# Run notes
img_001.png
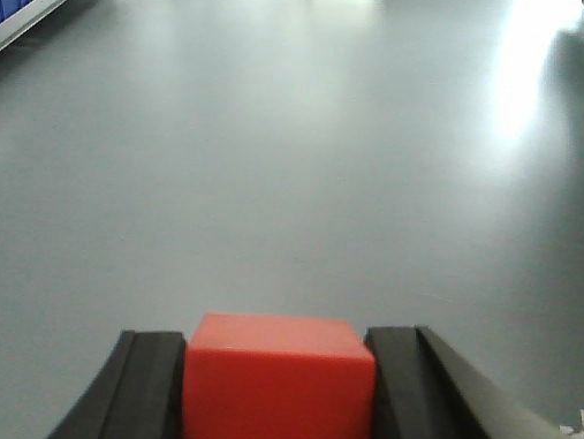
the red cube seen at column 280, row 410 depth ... 0.1 m.
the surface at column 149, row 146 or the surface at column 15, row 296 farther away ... The surface at column 149, row 146.
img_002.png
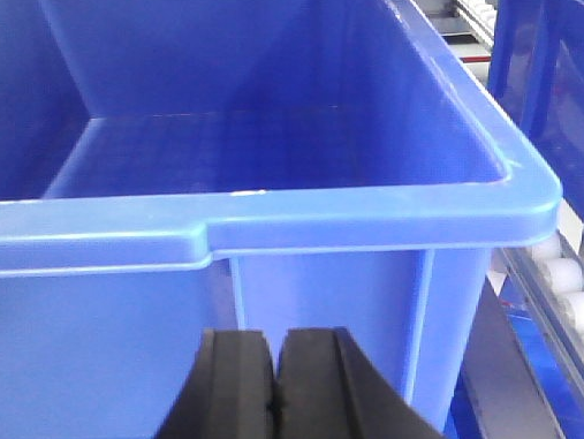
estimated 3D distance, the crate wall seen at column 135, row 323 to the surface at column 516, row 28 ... 0.5 m.
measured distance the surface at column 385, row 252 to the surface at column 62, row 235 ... 0.1 m.
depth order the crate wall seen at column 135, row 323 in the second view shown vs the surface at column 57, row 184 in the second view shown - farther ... The surface at column 57, row 184 in the second view shown.
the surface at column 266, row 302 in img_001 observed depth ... 1.5 m.
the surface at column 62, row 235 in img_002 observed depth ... 0.2 m.
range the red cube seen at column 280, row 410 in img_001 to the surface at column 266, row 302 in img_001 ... 1.4 m.
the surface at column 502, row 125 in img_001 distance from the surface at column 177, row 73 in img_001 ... 1.4 m.
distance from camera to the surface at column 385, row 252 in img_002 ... 0.2 m.
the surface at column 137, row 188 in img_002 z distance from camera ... 0.5 m.
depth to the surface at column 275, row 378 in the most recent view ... 0.1 m.
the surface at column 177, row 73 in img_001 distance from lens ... 2.5 m.
